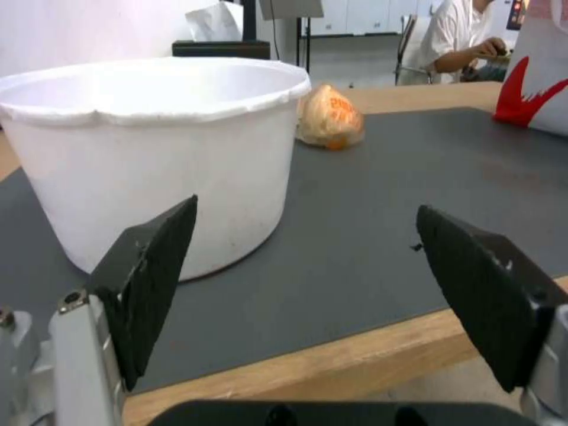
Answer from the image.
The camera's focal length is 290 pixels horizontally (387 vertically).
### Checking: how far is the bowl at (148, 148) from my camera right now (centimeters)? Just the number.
15.0

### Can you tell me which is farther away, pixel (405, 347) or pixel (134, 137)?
pixel (405, 347)

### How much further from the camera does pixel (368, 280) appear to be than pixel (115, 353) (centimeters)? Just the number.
13.2

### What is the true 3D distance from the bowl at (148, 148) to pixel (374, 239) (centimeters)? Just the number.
18.1

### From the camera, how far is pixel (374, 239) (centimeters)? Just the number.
24.6

